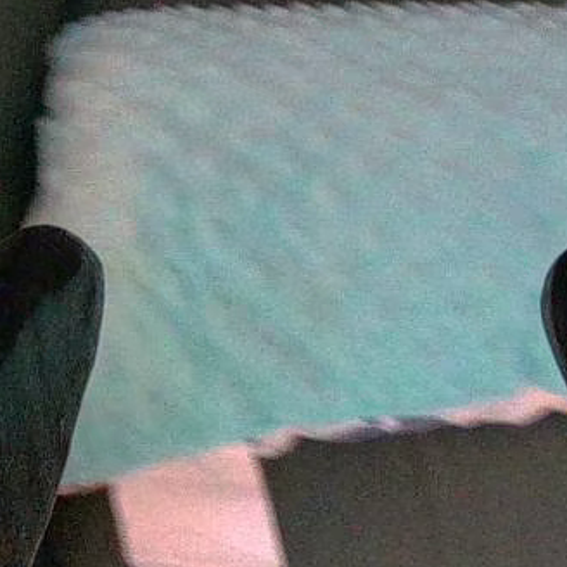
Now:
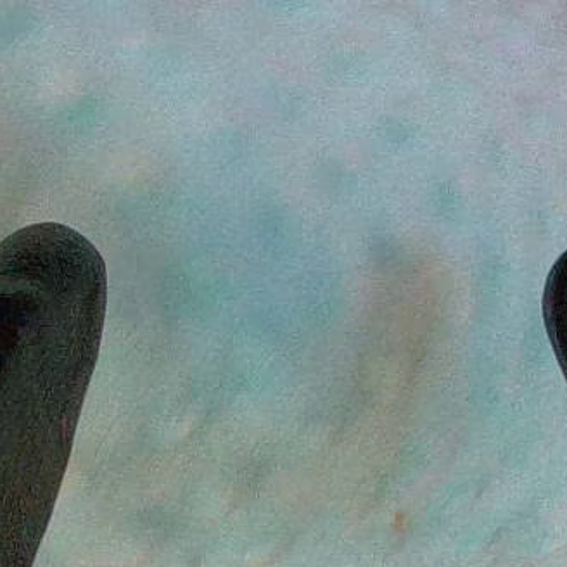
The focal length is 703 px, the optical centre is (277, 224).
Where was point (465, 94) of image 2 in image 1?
out of view
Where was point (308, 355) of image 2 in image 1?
out of view
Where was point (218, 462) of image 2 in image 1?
out of view
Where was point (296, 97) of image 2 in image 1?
out of view
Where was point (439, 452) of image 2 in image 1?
out of view
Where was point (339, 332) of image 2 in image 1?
out of view
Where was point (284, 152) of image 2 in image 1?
out of view
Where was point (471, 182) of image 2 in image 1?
out of view
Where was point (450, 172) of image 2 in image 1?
out of view
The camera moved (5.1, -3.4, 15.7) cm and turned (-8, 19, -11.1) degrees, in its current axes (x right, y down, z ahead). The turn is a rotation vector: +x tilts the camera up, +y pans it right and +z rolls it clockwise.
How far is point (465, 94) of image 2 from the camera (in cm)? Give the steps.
In image 1: out of view, so can't triangulate
Depth ≈ 16.2 cm
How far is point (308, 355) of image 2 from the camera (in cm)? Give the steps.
In image 1: out of view, so can't triangulate
Depth ≈ 12.9 cm
